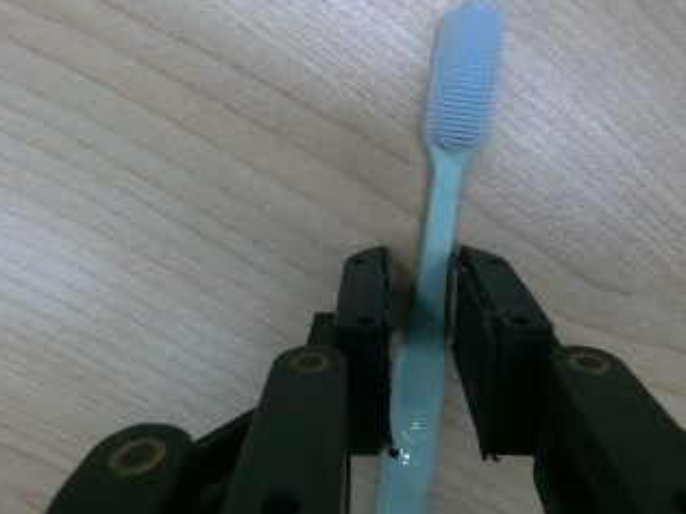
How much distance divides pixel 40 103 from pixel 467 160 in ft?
0.298

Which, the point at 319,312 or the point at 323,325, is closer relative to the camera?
the point at 323,325

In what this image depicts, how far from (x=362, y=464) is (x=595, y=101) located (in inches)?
3.60

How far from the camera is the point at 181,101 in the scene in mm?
102

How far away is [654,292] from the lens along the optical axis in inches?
4.12

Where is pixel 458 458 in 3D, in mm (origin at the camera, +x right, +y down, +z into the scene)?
(30, 52, 120)

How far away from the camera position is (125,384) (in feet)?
0.398

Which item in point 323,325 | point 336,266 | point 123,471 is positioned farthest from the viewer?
point 336,266

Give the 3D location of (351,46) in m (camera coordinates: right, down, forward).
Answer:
(0.002, -0.043, 0.097)

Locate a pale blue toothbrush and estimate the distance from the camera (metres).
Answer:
(443,214), 0.102 metres

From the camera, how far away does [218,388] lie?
0.120 meters

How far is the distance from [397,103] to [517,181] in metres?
0.031

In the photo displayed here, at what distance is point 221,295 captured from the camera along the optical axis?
113 mm

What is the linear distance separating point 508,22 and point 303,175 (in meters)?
0.052

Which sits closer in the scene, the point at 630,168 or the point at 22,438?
the point at 630,168

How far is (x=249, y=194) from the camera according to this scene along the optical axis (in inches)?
4.19

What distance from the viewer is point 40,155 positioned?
0.354ft

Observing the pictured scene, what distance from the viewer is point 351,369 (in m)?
0.073
